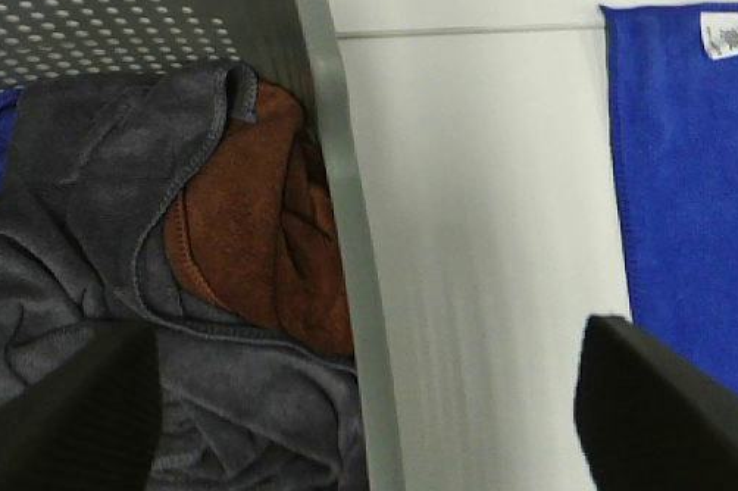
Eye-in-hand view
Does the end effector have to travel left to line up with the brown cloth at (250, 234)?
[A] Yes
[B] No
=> A
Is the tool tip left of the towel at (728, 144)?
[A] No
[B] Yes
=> B
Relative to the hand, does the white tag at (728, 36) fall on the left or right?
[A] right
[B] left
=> A
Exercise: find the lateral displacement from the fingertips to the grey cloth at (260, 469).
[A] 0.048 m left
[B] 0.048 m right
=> A
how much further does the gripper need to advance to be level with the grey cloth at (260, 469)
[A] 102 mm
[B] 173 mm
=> B
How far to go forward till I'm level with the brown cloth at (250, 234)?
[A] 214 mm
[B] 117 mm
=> A
